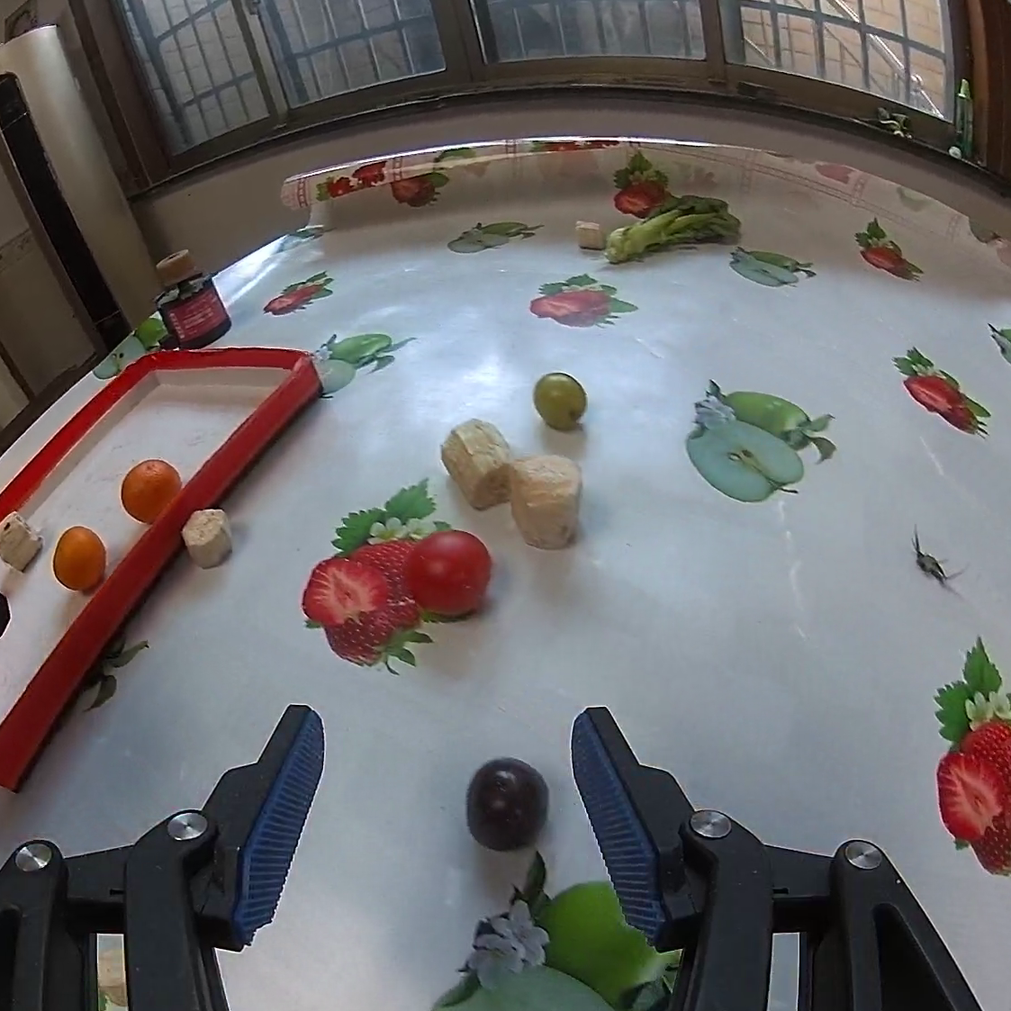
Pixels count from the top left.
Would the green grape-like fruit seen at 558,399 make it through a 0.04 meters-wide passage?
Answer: Yes
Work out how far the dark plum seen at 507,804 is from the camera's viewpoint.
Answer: About 14.4 centimeters.
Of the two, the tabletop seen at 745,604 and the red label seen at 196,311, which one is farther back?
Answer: Looks like the red label.
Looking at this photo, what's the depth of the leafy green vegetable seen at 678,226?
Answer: I'd estimate 38.2 centimeters.
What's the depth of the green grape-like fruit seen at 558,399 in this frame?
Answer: Maybe 25.1 centimeters.
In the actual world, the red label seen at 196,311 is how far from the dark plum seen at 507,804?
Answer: Somewhere around 47.1 centimeters.
